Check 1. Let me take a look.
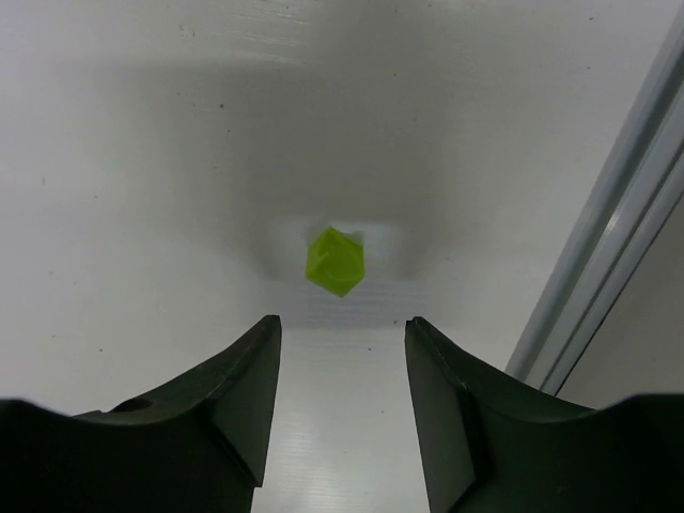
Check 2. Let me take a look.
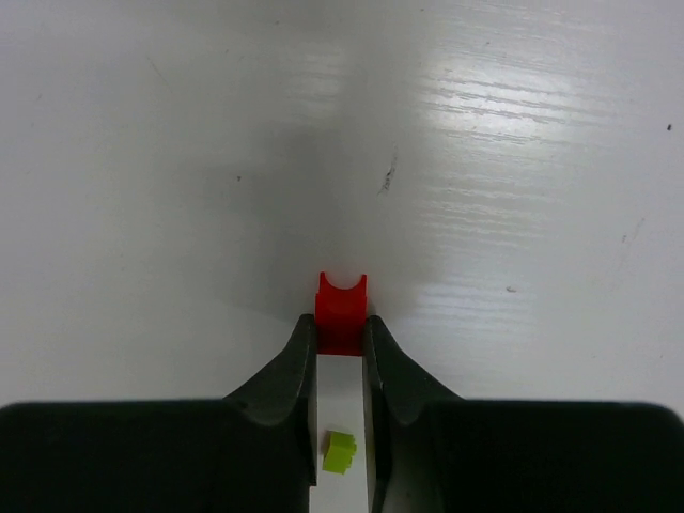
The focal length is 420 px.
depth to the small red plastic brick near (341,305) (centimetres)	14
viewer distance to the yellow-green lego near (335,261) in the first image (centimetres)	14
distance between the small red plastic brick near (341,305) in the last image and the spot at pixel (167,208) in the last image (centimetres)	6
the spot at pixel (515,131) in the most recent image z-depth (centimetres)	12
